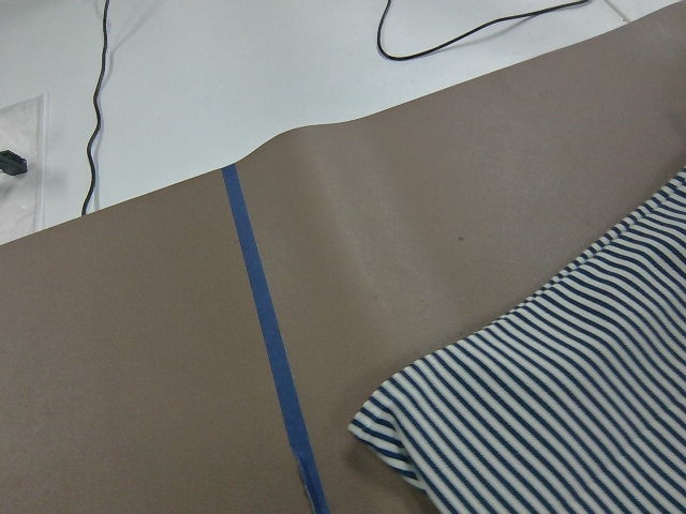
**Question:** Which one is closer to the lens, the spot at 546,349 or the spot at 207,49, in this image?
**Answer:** the spot at 546,349

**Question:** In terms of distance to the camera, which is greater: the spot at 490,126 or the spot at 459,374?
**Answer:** the spot at 490,126

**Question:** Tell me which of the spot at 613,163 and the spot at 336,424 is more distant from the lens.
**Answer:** the spot at 613,163

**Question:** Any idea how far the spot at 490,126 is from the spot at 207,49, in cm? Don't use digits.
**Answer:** forty centimetres

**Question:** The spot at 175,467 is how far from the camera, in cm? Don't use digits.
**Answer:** twenty-five centimetres

